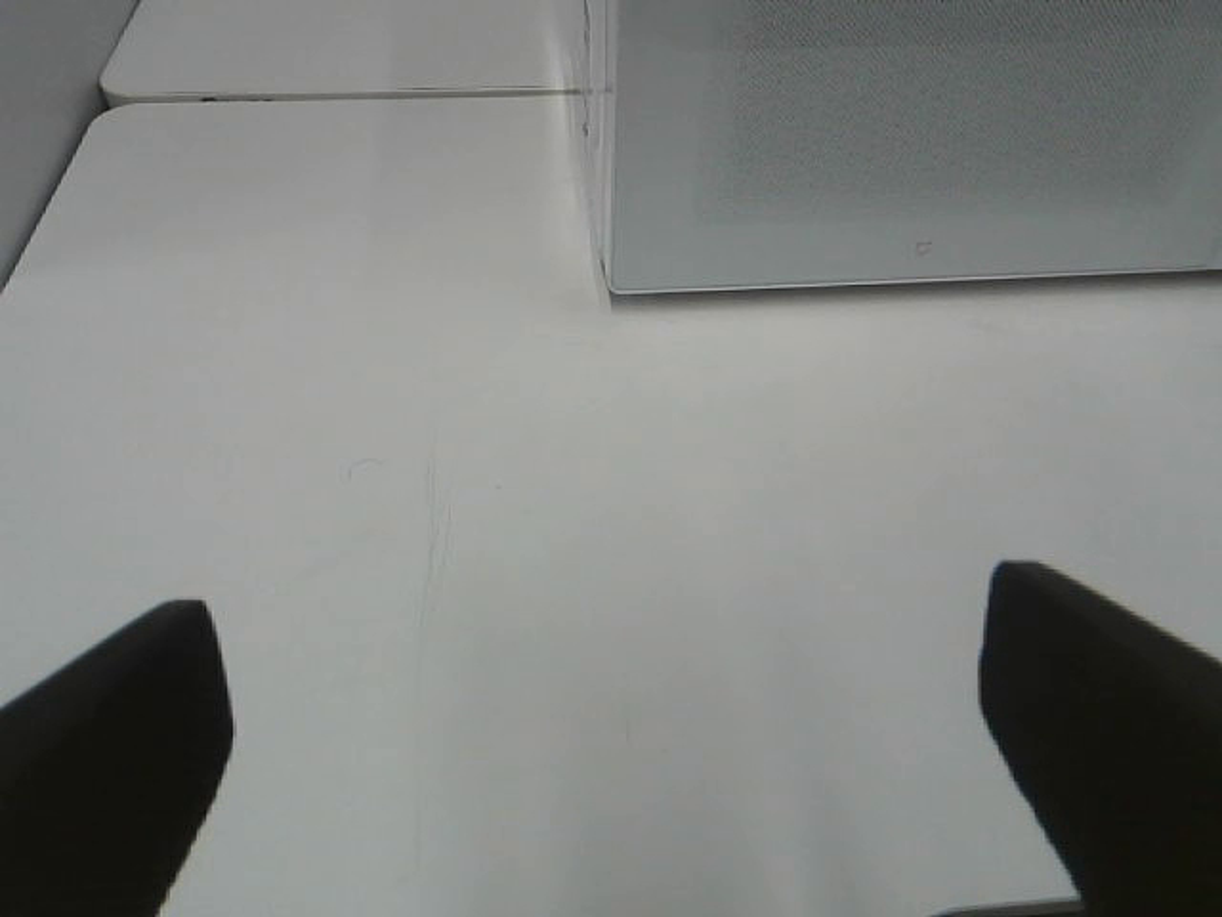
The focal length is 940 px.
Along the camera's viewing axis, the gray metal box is 47.2 centimetres out.
